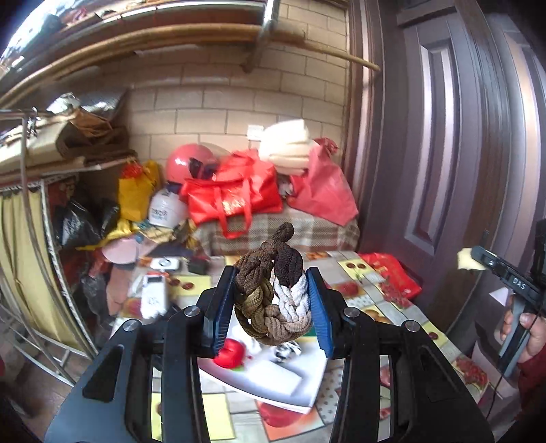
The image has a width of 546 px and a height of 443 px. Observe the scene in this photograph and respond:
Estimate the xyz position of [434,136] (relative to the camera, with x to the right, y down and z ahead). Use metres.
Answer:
(0.732, -0.386, 0.662)

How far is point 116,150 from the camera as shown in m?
0.747

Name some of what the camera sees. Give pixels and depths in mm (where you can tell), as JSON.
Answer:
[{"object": "sponge", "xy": [468, 261]}, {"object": "black-and-white patterned ball", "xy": [287, 351], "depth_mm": 385}, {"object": "knotted rope toy", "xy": [273, 293]}, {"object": "white tray", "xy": [312, 379], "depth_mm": 338}]

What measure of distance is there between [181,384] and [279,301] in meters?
0.070

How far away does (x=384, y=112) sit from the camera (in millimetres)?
769

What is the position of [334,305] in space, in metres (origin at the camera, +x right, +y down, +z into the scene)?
(0.028, 0.036, 0.084)

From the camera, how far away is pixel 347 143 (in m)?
1.011

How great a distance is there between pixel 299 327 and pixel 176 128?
1134 millimetres

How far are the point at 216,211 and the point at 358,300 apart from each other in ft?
1.949

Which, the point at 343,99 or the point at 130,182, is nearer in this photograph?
the point at 130,182

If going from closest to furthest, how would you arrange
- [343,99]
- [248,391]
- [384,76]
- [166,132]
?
[248,391] < [384,76] < [166,132] < [343,99]

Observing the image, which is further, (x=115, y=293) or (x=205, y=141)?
(x=205, y=141)

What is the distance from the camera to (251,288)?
0.105m

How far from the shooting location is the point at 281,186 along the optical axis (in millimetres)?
1026

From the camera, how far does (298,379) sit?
330mm

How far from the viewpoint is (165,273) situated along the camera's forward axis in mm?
603

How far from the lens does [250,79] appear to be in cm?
94.1

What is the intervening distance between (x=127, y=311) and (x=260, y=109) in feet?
3.543
